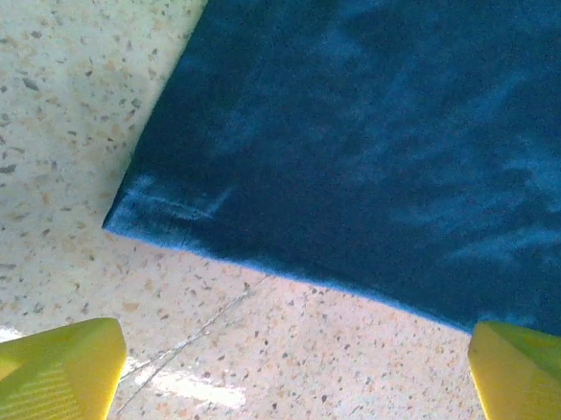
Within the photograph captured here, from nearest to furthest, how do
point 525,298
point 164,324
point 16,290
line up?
point 16,290 → point 164,324 → point 525,298

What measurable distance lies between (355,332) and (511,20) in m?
0.17

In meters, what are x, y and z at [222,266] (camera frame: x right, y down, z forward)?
(-0.022, 0.022, 0.147)

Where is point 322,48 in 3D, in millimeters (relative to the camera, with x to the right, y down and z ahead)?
(16, -62, 142)

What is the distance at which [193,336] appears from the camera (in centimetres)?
14.9

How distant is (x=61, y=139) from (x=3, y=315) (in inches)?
2.32

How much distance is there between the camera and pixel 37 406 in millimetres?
67

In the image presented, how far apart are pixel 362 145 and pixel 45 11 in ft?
0.39

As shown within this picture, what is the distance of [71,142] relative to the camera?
0.380 ft

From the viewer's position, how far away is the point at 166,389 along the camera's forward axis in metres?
0.15

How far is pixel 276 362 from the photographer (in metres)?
0.17

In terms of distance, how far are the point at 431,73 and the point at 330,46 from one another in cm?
5.5

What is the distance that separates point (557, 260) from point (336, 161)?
7.72 inches

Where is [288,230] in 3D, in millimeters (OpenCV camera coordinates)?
(3, 8, 154)

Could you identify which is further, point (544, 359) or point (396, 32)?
point (396, 32)

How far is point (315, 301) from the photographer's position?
0.17 meters

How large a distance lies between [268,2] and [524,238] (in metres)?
0.20

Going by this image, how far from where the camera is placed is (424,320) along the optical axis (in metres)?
0.21

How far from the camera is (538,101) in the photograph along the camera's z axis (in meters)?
0.20

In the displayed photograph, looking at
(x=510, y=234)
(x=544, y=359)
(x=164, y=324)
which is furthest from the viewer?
(x=510, y=234)

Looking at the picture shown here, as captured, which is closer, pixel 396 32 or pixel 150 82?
pixel 150 82

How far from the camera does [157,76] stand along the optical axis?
12.2cm

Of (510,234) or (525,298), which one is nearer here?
(510,234)
